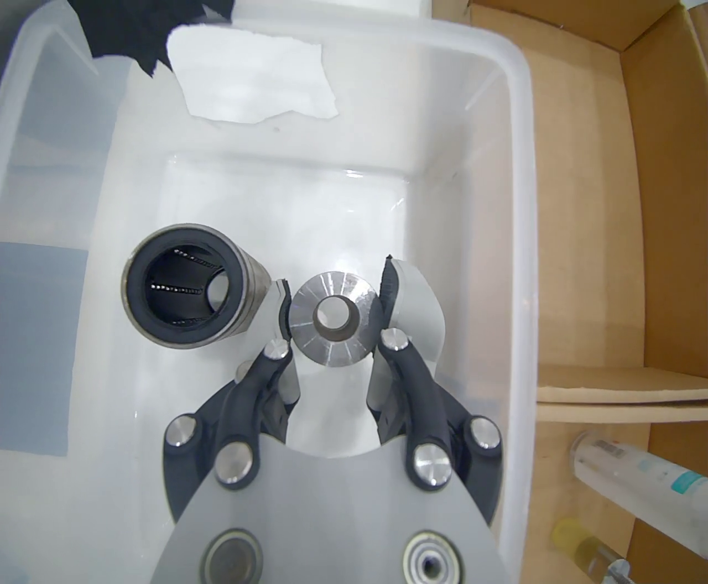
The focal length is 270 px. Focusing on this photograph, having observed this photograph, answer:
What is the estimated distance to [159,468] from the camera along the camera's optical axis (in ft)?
0.539

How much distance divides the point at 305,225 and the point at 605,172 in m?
0.260

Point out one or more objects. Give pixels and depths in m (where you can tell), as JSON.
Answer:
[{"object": "clear plastic bin", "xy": [514, 220]}, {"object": "silver flanged bushing", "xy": [332, 348], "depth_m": 0.109}, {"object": "steel linear bearing", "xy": [184, 284]}]

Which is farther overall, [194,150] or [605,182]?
[605,182]

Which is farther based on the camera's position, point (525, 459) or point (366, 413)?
point (366, 413)

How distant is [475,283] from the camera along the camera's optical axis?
11.4 centimetres

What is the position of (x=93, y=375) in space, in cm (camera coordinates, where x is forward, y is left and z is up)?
(16.3, 16.0, -5.9)

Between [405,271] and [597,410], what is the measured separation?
122 mm

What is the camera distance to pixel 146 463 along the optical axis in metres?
0.164

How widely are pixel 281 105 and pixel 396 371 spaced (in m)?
0.141

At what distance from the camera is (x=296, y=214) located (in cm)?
18.5

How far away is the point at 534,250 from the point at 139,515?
27.0 cm

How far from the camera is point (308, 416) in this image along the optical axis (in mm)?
176

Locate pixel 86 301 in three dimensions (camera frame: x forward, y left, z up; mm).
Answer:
(165, 166, -11)

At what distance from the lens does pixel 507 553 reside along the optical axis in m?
0.082

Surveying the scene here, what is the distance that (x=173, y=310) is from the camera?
12.2cm

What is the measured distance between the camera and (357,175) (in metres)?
0.191

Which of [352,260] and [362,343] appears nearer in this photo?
[362,343]
